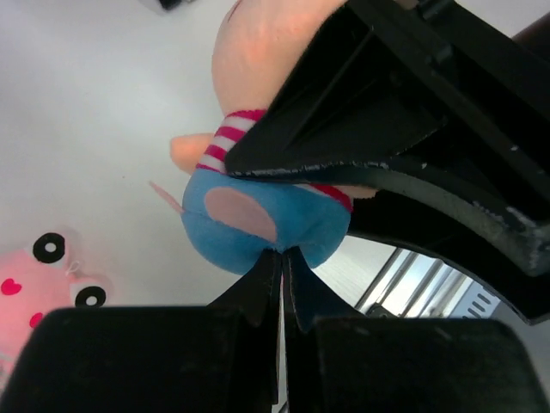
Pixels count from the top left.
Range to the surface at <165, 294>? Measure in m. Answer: About 0.379 m.
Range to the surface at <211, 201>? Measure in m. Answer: About 0.135 m.
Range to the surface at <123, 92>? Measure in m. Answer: About 0.388 m.
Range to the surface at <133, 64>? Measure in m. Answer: About 0.389 m.
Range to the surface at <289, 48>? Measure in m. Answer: About 0.122 m.
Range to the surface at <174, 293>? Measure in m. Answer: About 0.379 m.
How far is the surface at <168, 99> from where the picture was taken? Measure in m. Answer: About 0.389 m.
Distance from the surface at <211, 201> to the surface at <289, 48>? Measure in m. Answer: About 0.065 m.
